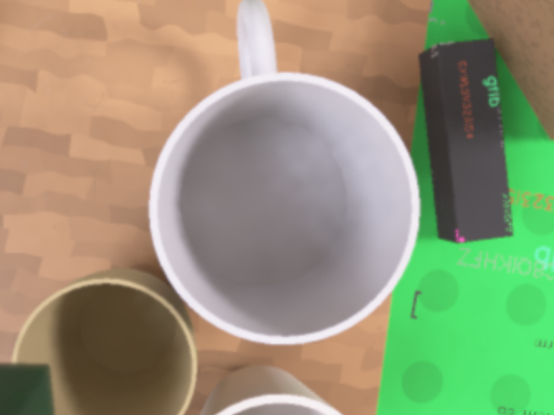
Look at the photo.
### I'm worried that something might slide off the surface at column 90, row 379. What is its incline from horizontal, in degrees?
78 degrees

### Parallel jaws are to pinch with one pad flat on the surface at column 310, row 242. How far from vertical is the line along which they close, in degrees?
0 degrees

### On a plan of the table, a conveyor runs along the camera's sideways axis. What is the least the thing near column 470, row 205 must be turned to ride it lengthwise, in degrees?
83 degrees

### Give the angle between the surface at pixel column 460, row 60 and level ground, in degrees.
0 degrees

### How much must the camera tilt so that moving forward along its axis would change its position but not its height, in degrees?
84 degrees

